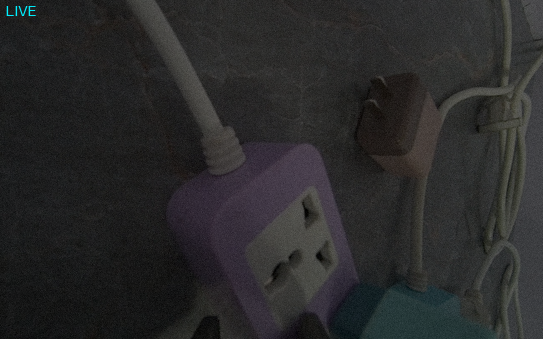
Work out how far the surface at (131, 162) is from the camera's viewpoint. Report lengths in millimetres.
roughly 87 mm
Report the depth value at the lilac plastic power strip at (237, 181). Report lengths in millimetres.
roughly 83 mm
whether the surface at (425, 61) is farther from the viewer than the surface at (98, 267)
yep
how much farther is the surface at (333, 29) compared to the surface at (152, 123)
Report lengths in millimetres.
roughly 57 mm
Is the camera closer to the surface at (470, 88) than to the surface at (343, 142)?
nope
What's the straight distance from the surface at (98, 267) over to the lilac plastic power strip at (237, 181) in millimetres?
roughly 49 mm
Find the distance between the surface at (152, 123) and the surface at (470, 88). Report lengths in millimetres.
roughly 283 mm
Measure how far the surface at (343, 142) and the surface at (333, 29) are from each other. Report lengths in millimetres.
roughly 55 mm
